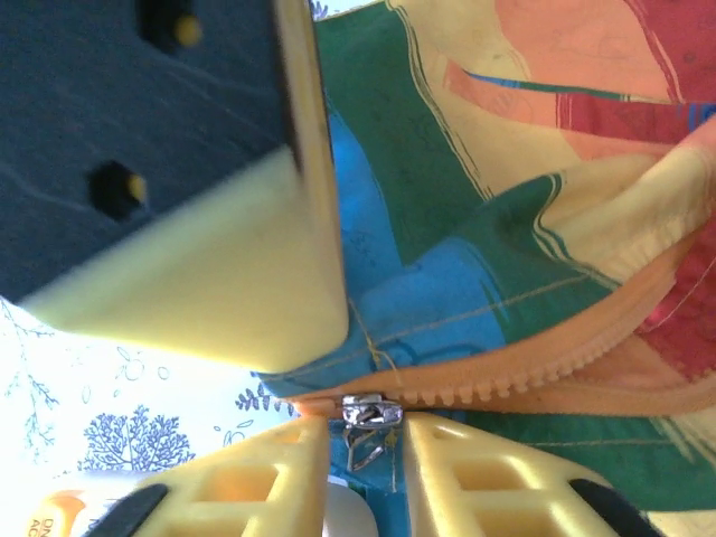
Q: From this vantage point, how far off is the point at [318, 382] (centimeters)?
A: 9.4 centimeters.
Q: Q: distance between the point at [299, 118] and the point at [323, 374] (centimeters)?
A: 6.0 centimeters.
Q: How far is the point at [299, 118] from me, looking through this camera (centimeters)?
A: 5.0 centimeters.
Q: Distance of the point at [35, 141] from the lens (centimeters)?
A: 4.2 centimeters.
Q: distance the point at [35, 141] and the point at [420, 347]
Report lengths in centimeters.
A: 7.9 centimeters.
